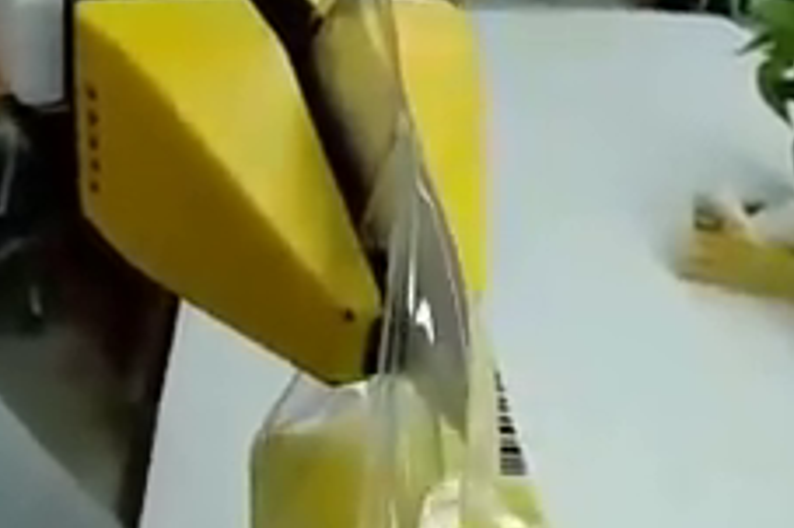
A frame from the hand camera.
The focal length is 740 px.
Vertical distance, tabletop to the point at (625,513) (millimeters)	0
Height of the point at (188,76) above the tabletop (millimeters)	338
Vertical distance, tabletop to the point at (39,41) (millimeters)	337
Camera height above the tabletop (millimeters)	357
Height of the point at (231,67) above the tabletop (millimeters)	338
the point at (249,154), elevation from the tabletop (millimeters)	332
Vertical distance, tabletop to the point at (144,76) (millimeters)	338
